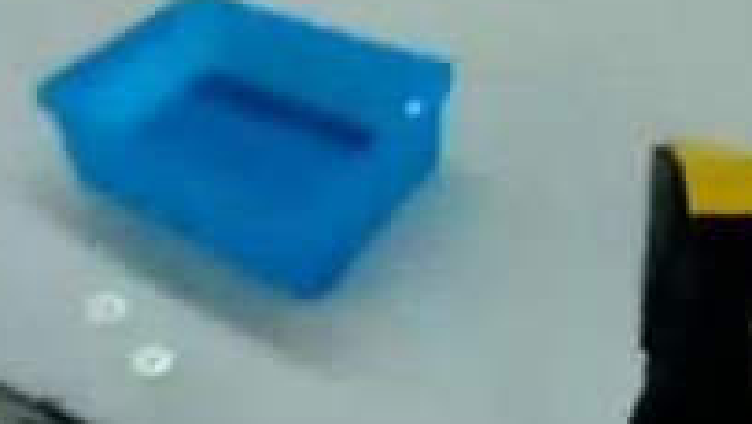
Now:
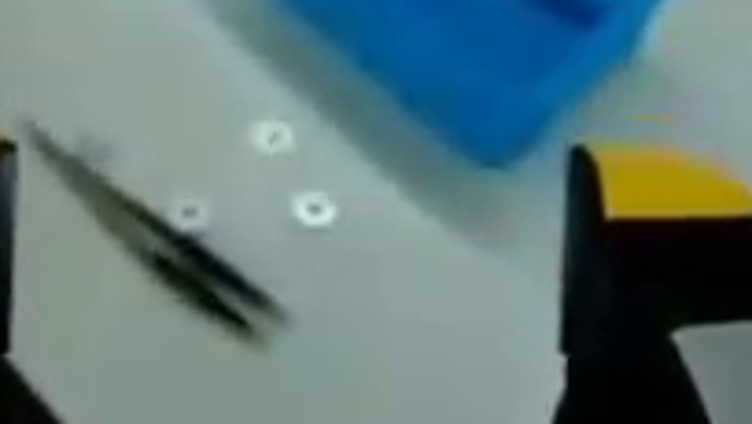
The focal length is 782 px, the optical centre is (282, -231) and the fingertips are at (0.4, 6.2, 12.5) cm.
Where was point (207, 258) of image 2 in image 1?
[64, 417]
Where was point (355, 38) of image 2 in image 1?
[170, 211]
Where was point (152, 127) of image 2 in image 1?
[3, 318]
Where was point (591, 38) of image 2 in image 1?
[373, 165]
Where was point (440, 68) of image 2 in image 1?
[248, 221]
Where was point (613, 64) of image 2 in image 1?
[414, 178]
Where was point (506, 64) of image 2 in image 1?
[308, 205]
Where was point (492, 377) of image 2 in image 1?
out of view
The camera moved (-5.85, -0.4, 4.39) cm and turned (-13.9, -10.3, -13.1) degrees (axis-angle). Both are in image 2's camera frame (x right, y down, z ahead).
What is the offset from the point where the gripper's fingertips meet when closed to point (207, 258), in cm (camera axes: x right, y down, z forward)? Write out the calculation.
Match in image 1: (64, 417)
Lens distortion: too large to triangulate
Depth by eye: about 22.8 cm
Right of the camera: about -2.6 cm
Down from the camera: about 16.6 cm
From the fingertips = (right, down, depth) - fingertips = (-2.6, 16.6, 22.8) - (0.4, 6.2, 12.5) = (-3.0, 10.4, 10.3) cm
Would the fingertips close on that exact spot? no
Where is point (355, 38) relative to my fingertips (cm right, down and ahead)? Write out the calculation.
Match in image 1: (170, 211)
Lens distortion: too large to triangulate
Depth by eye: about 30.8 cm
Right of the camera: about 3.0 cm
Down from the camera: about 11.1 cm
From the fingertips = (right, down, depth) - fingertips = (3.0, 11.1, 30.8) - (0.4, 6.2, 12.5) = (2.6, 4.9, 18.3) cm
Would the fingertips close on that exact spot? no
